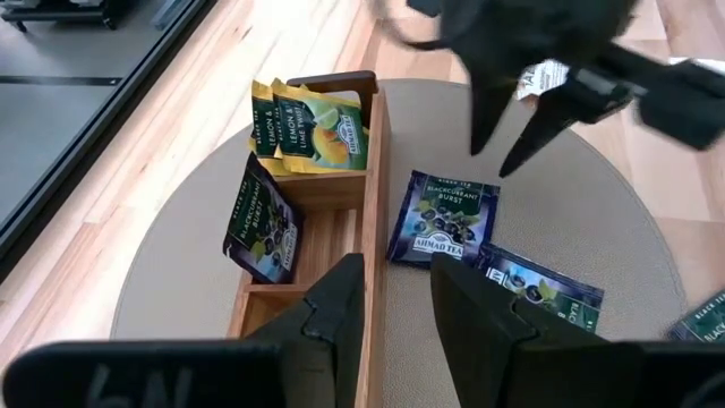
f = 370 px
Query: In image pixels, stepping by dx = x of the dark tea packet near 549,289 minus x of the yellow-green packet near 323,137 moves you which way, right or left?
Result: right
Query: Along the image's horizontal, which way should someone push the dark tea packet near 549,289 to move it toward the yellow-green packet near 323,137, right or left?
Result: left
